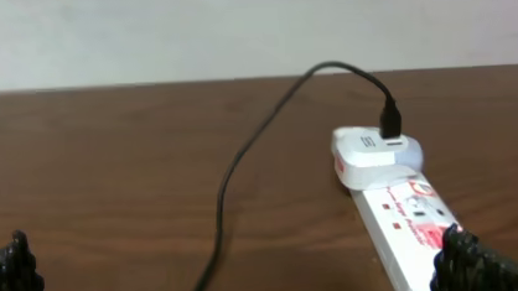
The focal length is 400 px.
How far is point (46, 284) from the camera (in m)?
0.302
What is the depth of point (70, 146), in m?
0.474
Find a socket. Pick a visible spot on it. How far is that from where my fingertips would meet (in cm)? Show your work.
Where the fingertips would meet: pixel (229, 280), depth ≈ 9.5 cm
Socket: pixel (402, 216), depth ≈ 30.7 cm
Ahead = object depth − fingertip depth = 30.7 − 9.5 = 21.2 cm
Right of the fingertips ≈ 13.1 cm
Down from the fingertips ≈ 2.9 cm
Straight-line distance = √(ahead² + right² + down²) = √(21.2² + 13.1² + 2.9²) = 25.1 cm
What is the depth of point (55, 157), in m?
0.454
